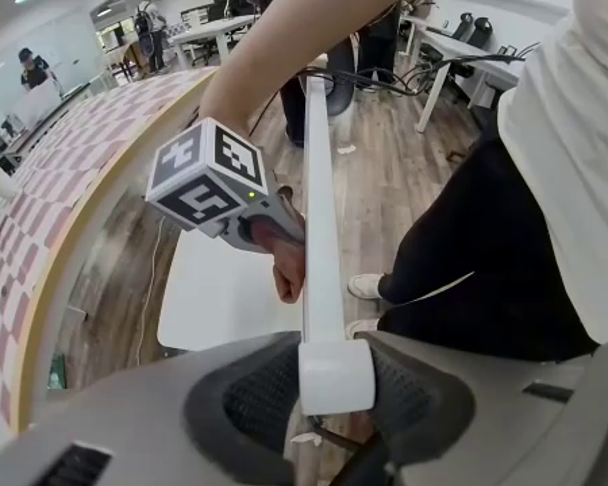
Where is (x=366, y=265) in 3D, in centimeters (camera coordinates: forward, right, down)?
(99.8, 31.8, 11.5)

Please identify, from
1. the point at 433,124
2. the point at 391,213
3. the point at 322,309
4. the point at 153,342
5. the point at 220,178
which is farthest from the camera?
the point at 433,124

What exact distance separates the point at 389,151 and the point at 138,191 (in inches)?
76.26

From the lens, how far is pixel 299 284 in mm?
261

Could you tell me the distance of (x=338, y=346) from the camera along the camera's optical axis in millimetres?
91

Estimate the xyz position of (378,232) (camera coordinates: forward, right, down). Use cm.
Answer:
(107.1, 41.2, -5.4)

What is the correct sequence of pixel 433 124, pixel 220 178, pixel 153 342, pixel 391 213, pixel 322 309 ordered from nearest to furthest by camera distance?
pixel 322 309 → pixel 220 178 → pixel 153 342 → pixel 391 213 → pixel 433 124

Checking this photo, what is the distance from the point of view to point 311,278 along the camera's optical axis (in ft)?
0.378

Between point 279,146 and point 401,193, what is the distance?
0.915 metres

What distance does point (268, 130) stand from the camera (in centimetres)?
147.6

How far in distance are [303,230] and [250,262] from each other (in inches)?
12.78

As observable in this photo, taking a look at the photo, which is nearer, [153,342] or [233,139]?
[233,139]

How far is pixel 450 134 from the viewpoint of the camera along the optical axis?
1479 millimetres

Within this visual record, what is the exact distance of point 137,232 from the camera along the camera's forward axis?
1.136m

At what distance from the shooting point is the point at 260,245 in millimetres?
269

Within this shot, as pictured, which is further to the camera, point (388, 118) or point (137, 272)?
point (388, 118)

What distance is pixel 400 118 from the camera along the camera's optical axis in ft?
5.154

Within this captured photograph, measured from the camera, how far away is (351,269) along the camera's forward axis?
99.3cm

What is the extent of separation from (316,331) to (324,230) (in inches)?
2.40

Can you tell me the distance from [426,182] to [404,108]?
104.9 cm

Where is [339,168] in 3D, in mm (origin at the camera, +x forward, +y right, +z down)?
(1290, 237, -502)

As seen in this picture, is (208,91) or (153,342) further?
(153,342)

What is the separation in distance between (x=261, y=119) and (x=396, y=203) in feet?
4.270
